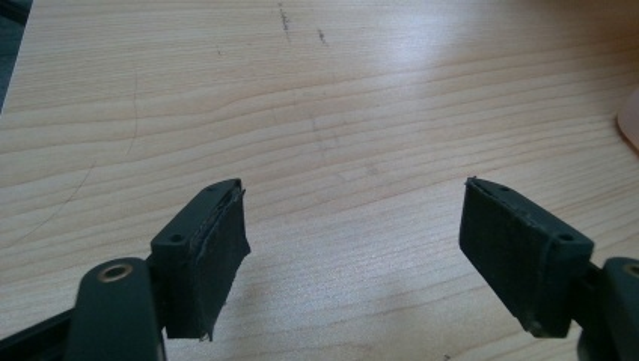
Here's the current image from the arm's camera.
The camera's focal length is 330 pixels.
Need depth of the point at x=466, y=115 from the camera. 17.9 centimeters
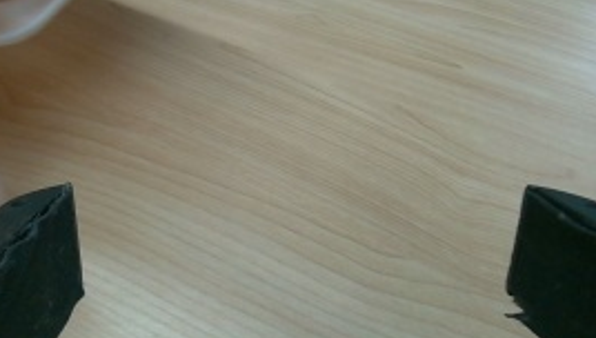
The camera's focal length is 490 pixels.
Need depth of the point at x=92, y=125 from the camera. 25.0 centimeters
